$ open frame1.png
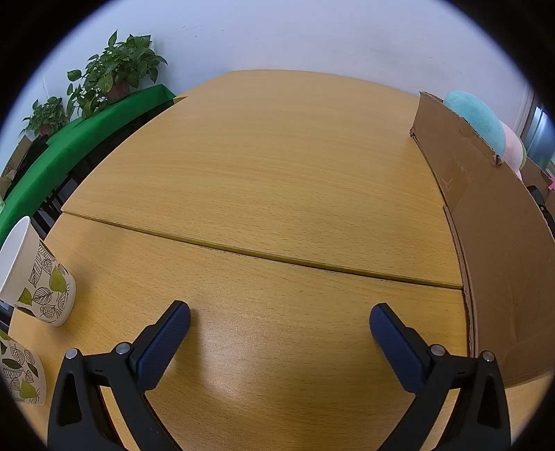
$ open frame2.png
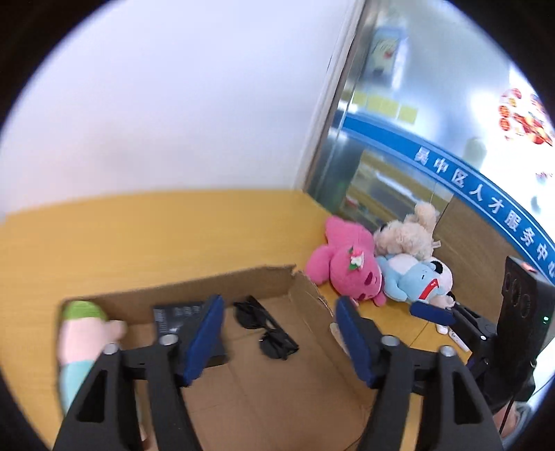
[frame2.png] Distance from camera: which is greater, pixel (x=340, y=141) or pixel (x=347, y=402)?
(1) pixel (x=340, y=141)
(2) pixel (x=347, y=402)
(1) pixel (x=340, y=141)

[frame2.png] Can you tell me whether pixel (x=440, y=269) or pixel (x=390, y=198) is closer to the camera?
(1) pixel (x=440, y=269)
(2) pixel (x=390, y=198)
(1) pixel (x=440, y=269)

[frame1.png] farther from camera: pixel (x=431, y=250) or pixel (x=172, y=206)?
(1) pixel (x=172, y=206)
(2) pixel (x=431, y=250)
(1) pixel (x=172, y=206)

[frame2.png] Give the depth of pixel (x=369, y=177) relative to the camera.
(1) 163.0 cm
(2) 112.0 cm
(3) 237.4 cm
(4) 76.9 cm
(4) 76.9 cm

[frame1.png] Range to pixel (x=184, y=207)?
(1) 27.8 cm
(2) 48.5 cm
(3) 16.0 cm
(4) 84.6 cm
(3) 16.0 cm

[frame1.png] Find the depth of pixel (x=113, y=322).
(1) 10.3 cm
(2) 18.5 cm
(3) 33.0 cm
(1) 10.3 cm

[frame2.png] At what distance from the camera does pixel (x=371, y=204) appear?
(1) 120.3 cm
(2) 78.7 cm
(2) 78.7 cm

